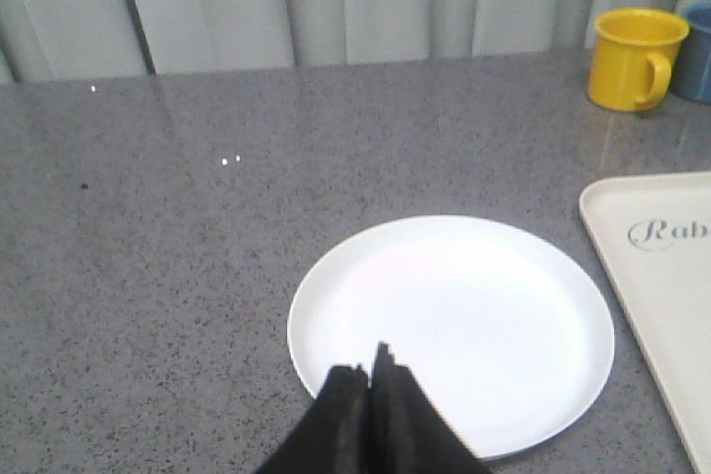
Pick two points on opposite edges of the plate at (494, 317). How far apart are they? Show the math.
Real size ≈ 18.5 cm
Opposite edges: (308, 272), (604, 382)
Apparent size = √((604 - 308)² + (382 - 272)²) = 316 px
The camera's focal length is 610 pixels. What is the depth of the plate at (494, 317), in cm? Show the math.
Depth = focal length × real size / apparent size = 610 × 18.5 / 316 = 35.7 cm
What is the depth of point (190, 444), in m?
0.326
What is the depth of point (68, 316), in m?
0.401
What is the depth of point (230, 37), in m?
0.639
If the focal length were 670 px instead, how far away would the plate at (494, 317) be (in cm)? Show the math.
Depth = focal length × real size / apparent size = 670 × 18.5 / 316 = 39.2 cm
